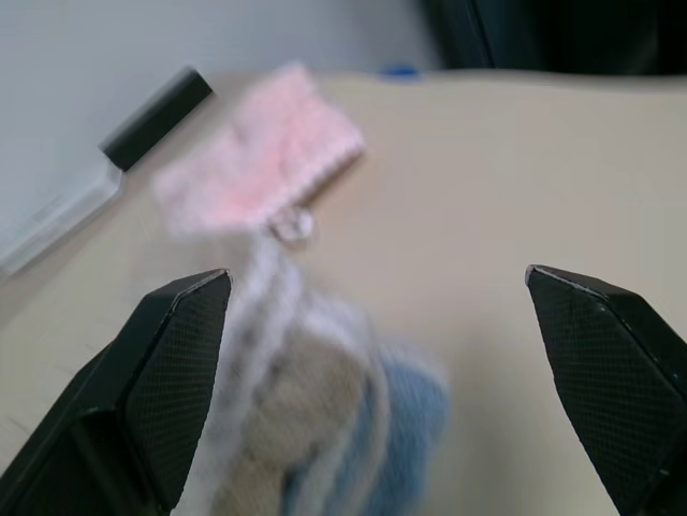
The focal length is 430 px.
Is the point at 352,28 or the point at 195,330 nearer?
the point at 195,330

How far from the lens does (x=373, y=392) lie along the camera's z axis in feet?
0.435

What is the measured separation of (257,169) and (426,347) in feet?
0.599

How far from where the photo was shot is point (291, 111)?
299 millimetres

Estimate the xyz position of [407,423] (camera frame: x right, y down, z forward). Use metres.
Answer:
(0.022, 0.053, 0.137)

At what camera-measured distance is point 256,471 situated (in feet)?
0.396

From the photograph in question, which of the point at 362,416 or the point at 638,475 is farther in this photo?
the point at 362,416

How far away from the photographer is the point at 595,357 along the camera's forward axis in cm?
7.5

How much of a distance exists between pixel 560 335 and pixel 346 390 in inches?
2.63

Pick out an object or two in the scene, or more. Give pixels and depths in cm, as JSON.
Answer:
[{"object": "towel", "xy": [310, 418], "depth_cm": 12.7}]

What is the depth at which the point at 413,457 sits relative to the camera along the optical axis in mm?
136

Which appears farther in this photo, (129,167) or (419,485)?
(129,167)

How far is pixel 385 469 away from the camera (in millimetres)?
134

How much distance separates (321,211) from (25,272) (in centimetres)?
47.7

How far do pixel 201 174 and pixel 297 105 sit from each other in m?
0.085

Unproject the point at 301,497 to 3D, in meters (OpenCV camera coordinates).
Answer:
(-0.011, 0.069, 0.122)

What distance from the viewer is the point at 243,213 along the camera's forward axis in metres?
0.276

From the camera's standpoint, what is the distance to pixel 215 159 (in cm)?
30.1
